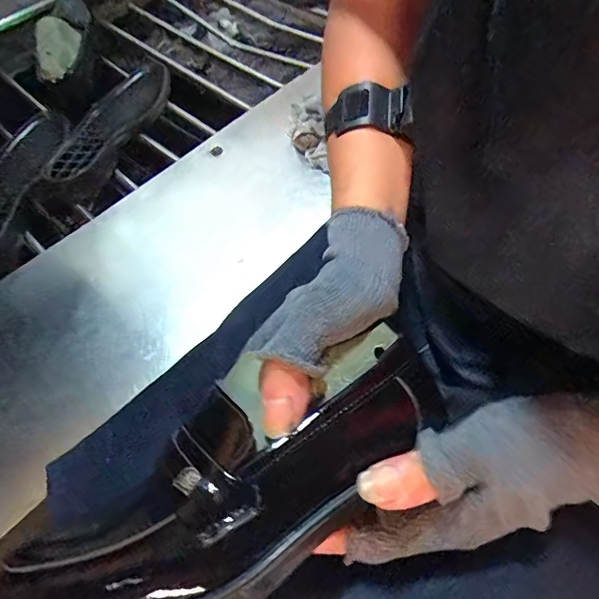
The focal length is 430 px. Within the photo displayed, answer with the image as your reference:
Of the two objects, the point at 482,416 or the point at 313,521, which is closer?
the point at 313,521

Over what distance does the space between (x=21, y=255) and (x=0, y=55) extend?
375 mm

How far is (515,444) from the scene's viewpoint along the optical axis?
22.4cm

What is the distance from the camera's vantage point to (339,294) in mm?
259

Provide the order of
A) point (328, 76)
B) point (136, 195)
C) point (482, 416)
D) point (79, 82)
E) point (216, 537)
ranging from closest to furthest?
1. point (216, 537)
2. point (482, 416)
3. point (328, 76)
4. point (136, 195)
5. point (79, 82)

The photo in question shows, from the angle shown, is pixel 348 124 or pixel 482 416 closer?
pixel 482 416

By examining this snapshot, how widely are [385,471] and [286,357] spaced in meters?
0.078

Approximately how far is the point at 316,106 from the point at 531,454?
42.6 cm

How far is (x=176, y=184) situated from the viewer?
0.495 metres

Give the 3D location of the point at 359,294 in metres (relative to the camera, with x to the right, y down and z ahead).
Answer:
(0.037, -0.003, 0.265)

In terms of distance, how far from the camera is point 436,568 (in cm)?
24.0

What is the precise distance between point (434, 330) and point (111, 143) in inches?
19.33

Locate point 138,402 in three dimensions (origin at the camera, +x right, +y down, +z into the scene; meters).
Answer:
(-0.122, 0.078, 0.328)

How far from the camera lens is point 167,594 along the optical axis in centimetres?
19.8

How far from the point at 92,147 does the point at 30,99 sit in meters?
0.338

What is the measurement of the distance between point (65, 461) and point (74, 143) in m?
0.431

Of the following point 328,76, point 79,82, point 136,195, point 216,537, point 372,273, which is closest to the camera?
point 216,537

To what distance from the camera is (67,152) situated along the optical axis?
1.836 ft

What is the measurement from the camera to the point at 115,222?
0.470 m

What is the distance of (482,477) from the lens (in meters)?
0.222

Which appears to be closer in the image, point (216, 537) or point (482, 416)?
point (216, 537)

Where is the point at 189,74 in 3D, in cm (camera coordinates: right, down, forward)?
(-19.7, -40.1, 77.3)

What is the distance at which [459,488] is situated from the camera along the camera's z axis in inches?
8.73
